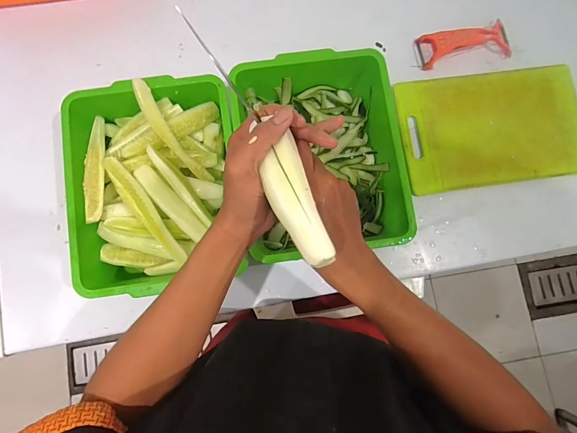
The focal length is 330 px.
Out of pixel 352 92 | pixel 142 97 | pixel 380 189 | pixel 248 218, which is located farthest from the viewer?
pixel 352 92

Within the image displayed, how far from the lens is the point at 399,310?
1.017ft

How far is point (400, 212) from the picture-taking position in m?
0.479

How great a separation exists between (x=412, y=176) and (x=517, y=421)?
373 mm

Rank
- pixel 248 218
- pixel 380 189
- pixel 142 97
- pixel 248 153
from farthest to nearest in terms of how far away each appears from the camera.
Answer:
1. pixel 380 189
2. pixel 142 97
3. pixel 248 218
4. pixel 248 153

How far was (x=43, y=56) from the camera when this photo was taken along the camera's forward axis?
1.918ft

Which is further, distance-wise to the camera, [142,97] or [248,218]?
[142,97]

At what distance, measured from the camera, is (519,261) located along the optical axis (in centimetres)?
155.1

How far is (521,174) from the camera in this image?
0.577 metres

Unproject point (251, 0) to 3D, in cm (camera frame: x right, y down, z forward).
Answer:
(-7.0, -41.0, 61.9)

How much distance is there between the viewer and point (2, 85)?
0.579 m

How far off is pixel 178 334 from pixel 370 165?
384 mm

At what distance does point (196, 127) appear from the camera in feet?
1.665

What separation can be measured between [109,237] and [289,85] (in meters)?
0.369

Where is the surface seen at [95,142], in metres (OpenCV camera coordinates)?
(-0.293, -0.113, 0.494)

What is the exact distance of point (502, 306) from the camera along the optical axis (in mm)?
1439

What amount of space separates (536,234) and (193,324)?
0.593m

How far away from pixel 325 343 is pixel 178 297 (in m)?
0.163

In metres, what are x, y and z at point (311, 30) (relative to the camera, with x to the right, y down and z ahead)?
(0.044, -0.354, 0.620)

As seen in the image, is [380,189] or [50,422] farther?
[380,189]

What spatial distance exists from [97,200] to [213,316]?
0.263 metres

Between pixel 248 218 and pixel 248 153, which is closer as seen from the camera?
pixel 248 153

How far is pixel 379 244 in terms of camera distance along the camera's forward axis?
0.464 m
